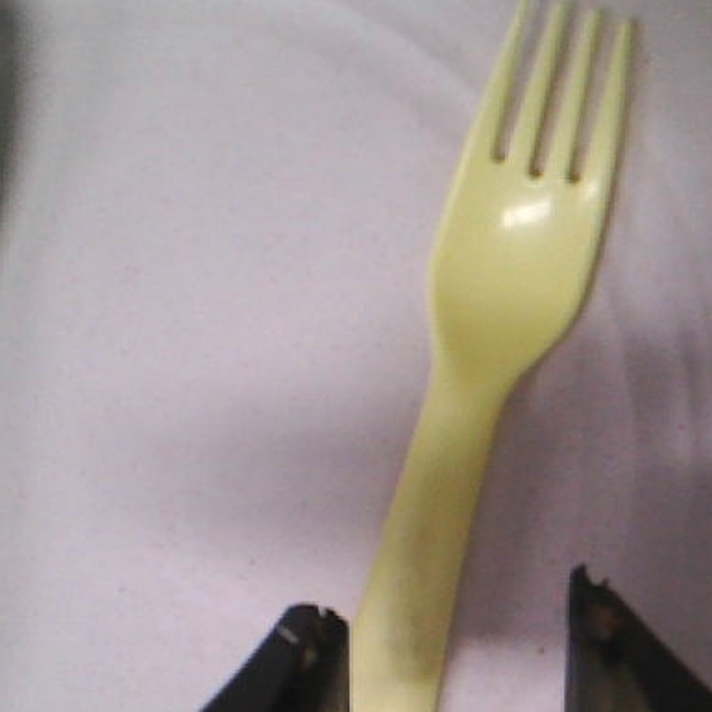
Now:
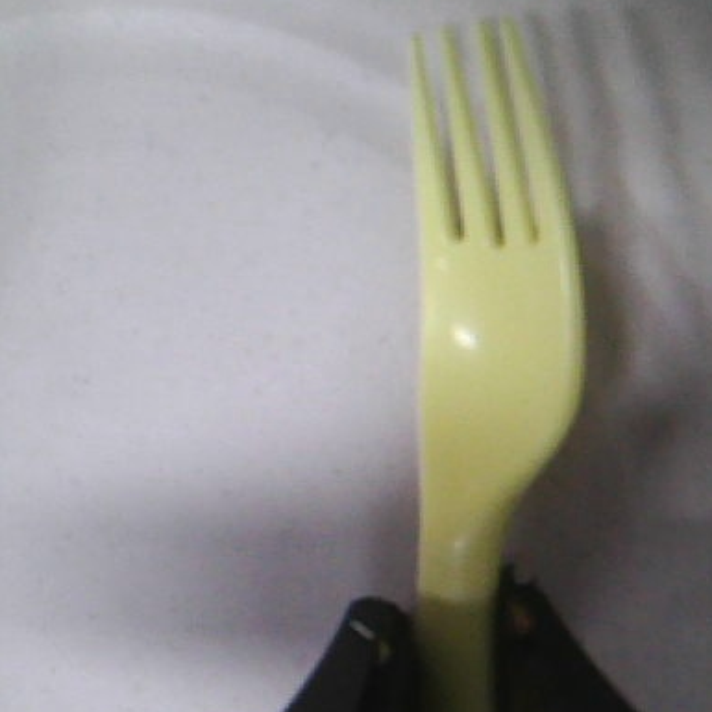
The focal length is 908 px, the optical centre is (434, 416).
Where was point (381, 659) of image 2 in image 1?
on the gripper
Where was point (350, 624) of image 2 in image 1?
on the gripper
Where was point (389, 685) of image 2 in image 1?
on the gripper
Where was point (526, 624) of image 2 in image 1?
on the gripper
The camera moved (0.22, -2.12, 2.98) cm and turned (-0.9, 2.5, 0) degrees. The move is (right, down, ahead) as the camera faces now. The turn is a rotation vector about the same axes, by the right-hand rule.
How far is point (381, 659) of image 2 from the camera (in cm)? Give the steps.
In image 1: it moves with the camera, so can't triangulate
Estimated depth ≈ 9.5 cm
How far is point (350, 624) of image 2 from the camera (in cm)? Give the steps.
In image 1: it moves with the camera, so can't triangulate
Estimated depth ≈ 10.5 cm
